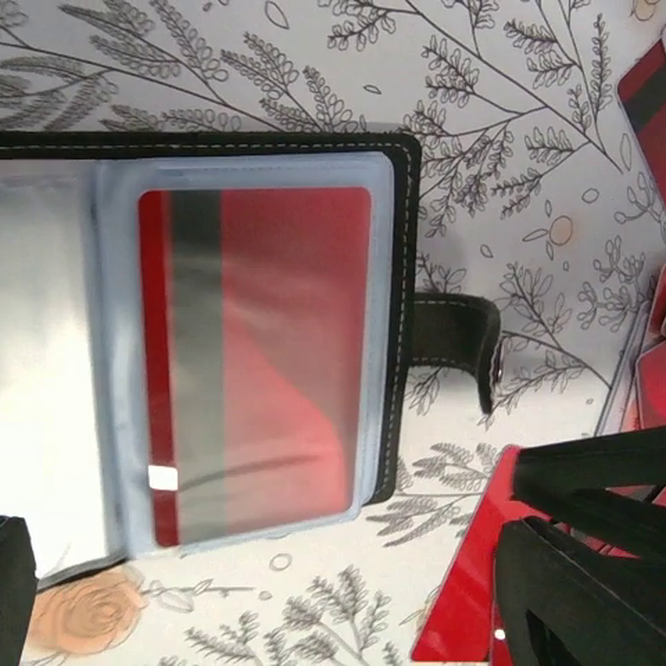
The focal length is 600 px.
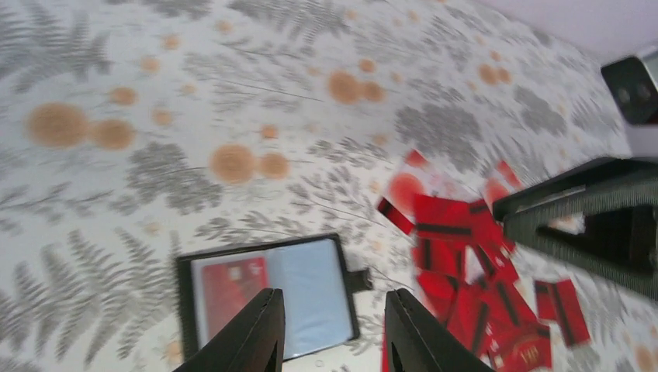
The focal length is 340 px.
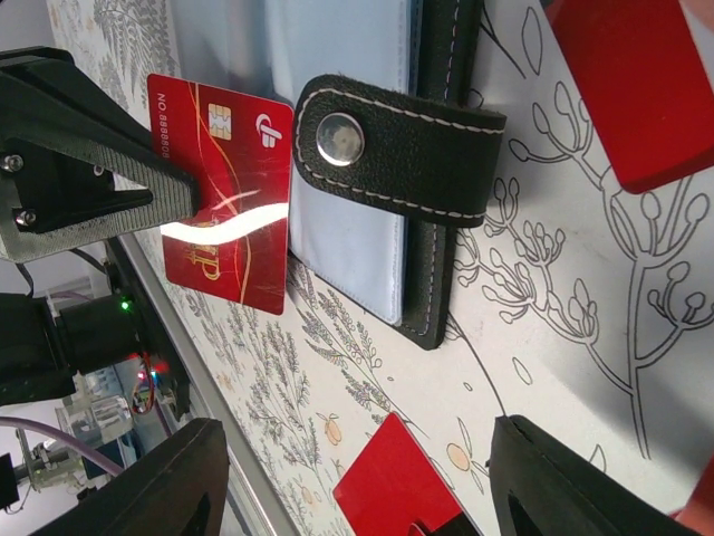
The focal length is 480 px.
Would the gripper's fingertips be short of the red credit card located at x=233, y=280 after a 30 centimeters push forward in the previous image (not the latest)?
Nope.
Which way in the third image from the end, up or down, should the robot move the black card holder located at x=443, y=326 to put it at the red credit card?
up
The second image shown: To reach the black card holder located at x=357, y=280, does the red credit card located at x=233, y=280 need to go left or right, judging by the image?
right
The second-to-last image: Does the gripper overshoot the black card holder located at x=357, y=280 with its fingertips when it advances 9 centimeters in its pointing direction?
Nope.
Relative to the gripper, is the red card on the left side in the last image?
Yep.
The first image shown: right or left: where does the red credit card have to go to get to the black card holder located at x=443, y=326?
left
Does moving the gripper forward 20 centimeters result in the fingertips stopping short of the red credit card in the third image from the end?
Nope.
